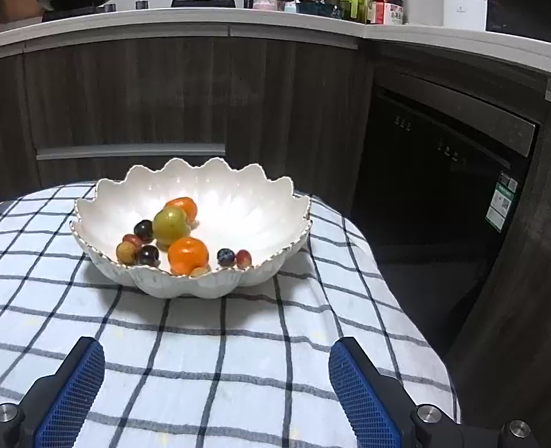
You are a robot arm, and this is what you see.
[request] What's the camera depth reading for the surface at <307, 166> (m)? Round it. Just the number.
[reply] 1.06
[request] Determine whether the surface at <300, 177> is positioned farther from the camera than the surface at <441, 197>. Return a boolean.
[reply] True
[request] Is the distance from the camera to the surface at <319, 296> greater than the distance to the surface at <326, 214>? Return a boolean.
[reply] False
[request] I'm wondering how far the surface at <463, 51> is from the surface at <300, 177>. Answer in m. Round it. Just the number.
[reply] 0.65
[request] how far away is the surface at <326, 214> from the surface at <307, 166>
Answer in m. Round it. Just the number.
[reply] 0.55
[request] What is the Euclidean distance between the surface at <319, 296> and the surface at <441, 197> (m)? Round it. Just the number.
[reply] 0.42
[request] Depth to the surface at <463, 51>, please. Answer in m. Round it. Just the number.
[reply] 0.50
